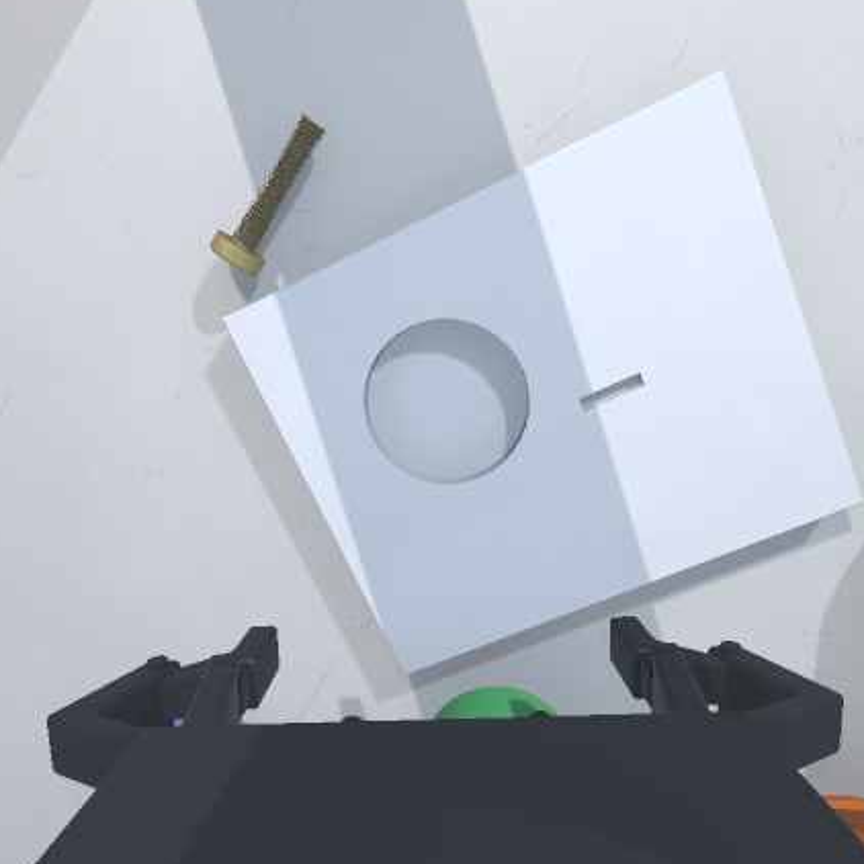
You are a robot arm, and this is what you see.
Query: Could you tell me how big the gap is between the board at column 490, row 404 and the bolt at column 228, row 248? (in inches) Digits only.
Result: 0.3
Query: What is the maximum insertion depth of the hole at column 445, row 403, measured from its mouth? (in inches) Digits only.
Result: 0.3
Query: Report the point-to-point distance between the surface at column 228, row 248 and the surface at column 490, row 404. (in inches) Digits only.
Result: 3.4
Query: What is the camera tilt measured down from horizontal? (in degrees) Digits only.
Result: 79
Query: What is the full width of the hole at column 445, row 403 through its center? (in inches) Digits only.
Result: 1.9
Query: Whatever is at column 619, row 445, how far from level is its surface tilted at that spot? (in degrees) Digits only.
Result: 0
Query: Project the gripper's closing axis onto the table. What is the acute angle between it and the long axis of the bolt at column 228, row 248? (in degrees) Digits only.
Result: 53
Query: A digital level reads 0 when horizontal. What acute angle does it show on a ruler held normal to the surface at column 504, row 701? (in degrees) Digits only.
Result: 8
